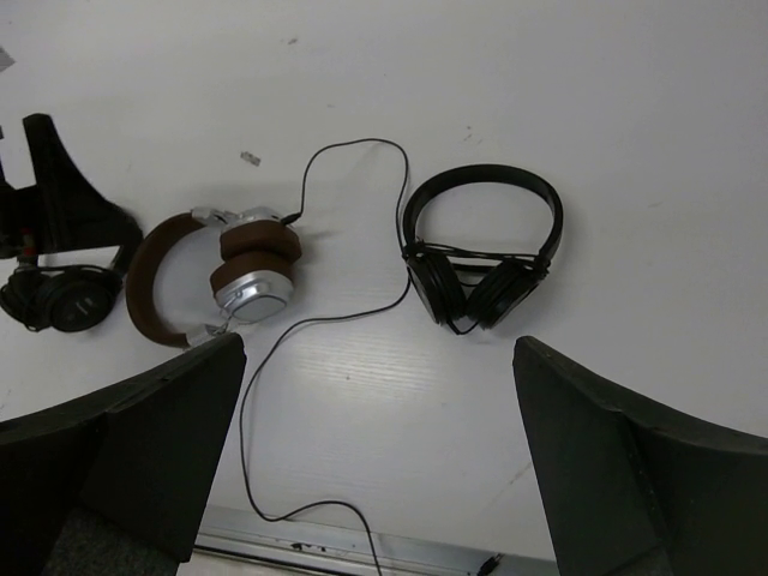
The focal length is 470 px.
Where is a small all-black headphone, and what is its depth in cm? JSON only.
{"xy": [516, 276], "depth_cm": 39.5}
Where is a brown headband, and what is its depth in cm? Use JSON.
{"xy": [156, 246], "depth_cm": 54.0}
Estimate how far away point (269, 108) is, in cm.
57.4
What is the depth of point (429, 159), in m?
0.507
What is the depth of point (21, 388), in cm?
55.5
